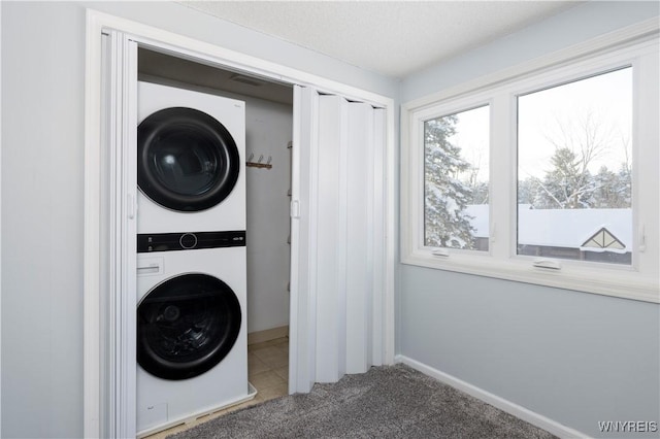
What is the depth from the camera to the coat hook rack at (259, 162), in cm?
326.4
